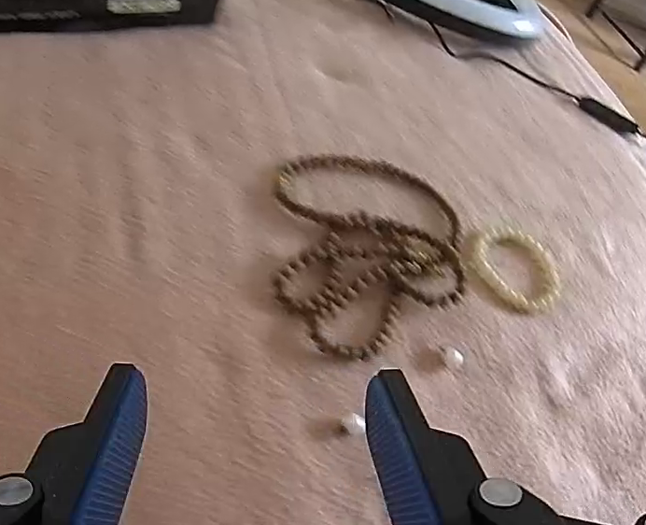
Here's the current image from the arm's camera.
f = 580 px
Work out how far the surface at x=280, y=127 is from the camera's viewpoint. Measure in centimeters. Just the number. 34
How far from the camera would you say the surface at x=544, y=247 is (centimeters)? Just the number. 35
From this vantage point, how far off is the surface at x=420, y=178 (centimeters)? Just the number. 34
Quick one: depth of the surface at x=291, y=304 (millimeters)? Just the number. 257
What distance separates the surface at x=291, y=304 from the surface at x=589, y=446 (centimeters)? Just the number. 18
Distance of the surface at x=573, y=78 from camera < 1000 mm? Yes
